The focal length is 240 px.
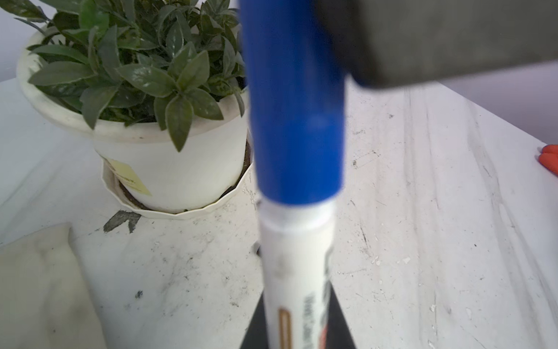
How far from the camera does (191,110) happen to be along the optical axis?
126 mm

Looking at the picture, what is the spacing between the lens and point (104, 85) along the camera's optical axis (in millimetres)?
132

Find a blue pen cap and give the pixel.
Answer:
[293,91]

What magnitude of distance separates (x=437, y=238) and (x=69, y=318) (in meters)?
0.364

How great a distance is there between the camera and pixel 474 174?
356 millimetres

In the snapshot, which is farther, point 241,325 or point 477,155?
point 477,155

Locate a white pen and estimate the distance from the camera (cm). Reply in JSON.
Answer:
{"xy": [296, 280], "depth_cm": 4.8}

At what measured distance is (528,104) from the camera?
45.3cm

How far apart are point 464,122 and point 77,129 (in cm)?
54.1

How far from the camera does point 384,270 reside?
26.6 centimetres

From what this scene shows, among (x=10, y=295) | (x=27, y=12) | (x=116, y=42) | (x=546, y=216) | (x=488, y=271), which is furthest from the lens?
(x=546, y=216)

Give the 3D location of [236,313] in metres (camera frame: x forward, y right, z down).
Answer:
(0.234, -0.037, 0.115)

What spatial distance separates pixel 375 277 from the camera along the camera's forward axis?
0.261m

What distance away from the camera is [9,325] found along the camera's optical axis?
209mm

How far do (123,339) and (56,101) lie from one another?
17.5 centimetres

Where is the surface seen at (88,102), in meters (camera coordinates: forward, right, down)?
(0.127, -0.093, -0.034)

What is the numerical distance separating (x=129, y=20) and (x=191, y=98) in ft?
0.194

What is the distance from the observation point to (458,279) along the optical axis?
0.882ft

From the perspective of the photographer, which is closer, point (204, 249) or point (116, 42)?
point (116, 42)
